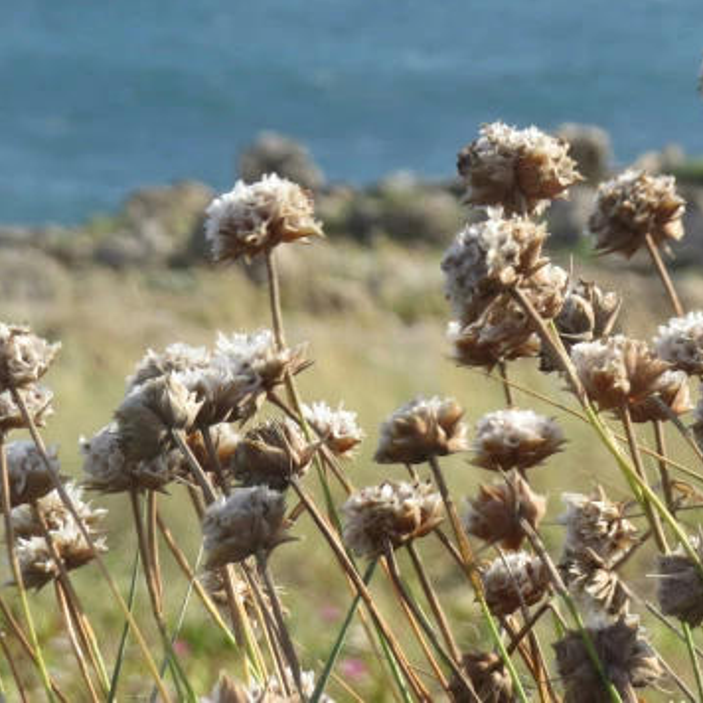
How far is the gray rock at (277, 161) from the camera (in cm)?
2165.6
